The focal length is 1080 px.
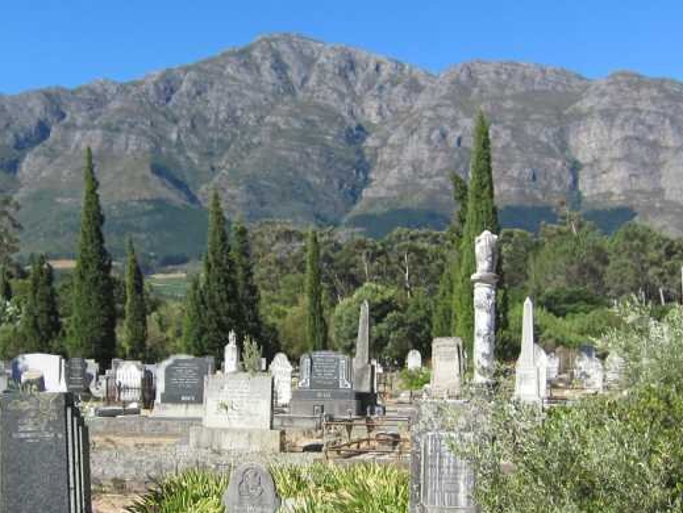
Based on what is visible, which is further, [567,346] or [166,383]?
[567,346]

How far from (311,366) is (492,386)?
17830 millimetres

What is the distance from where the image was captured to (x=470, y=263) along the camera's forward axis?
4312cm

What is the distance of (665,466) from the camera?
26.6 feet

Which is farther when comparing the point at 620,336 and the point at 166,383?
the point at 166,383

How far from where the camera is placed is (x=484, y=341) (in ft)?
48.3

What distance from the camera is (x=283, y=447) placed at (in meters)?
21.8

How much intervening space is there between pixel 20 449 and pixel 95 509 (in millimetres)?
3829

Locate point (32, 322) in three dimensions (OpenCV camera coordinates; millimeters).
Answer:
(-14145, 3052, 48629)

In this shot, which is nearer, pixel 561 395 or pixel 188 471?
pixel 188 471

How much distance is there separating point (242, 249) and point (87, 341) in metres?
10.1

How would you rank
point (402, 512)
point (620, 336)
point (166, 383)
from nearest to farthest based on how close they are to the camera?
point (620, 336) → point (402, 512) → point (166, 383)

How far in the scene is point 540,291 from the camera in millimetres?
72010

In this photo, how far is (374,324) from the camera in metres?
56.5

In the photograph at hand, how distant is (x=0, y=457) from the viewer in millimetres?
12559

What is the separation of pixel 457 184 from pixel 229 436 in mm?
34213

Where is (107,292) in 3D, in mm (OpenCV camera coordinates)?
(-10132, 1583, 46212)

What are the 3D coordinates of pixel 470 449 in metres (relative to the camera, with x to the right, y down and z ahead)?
(0.86, 1.30, 7.25)

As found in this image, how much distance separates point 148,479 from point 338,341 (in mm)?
41469

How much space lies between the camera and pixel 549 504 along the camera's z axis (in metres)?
6.53

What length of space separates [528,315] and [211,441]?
1275cm

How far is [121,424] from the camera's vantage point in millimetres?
26967

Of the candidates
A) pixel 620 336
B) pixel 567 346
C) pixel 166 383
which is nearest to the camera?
pixel 620 336
